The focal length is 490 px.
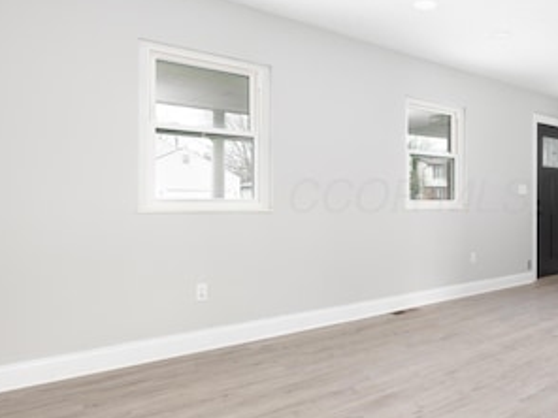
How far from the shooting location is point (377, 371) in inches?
125

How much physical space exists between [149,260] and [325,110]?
1.90m

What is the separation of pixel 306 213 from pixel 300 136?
0.67 metres

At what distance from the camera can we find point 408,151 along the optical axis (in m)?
4.96

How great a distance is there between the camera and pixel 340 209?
4530 mm

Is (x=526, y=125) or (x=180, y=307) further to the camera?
(x=526, y=125)

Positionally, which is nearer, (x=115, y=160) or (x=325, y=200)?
(x=115, y=160)

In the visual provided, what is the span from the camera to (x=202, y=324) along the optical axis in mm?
3921

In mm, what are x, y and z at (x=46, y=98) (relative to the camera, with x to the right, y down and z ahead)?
(-1329, -679, 3445)

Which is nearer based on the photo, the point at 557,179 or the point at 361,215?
the point at 361,215

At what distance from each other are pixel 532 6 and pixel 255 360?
3368mm

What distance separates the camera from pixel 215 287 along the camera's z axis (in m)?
3.97

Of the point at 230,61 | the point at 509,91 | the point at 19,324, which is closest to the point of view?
the point at 19,324

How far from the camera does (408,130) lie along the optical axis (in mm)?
5062

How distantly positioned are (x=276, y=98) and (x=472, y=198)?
2.73m

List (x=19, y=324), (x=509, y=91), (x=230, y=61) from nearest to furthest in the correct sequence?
(x=19, y=324), (x=230, y=61), (x=509, y=91)

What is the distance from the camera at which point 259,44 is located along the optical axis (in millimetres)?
4103

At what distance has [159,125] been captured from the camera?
3.82 meters

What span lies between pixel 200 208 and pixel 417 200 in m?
2.37

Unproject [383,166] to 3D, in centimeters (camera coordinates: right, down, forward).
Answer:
(106, -42, 477)

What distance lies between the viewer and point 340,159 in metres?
4.50

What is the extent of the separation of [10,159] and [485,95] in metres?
4.72

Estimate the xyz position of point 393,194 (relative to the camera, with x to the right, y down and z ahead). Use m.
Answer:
(1.18, -0.15, 4.85)
